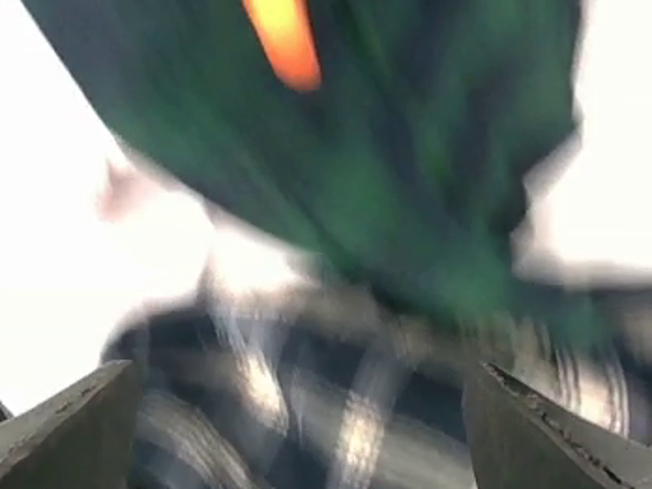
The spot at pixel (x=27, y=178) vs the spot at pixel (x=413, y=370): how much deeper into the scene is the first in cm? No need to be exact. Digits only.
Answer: 27
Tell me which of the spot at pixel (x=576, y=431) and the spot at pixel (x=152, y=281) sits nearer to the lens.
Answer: spot at pixel (x=576, y=431)
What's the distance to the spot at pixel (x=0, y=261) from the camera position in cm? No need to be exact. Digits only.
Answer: 70
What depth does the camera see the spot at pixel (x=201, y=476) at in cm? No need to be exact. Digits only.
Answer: 45
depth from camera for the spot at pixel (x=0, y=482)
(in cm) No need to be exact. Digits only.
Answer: 9
